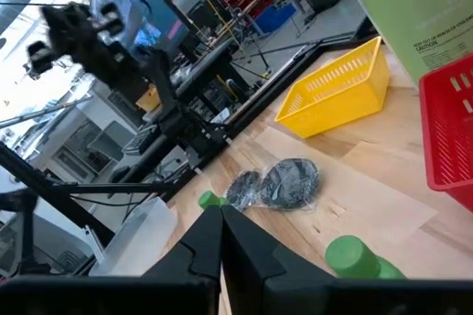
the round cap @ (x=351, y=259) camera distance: 16cm
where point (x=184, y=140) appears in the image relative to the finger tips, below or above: Above
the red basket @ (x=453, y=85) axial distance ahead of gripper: 19cm
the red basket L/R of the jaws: Right
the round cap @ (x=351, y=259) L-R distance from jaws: 7cm right
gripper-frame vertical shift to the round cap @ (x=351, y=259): 5cm down
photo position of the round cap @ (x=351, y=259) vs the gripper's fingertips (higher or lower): Lower
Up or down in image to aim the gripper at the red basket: Up
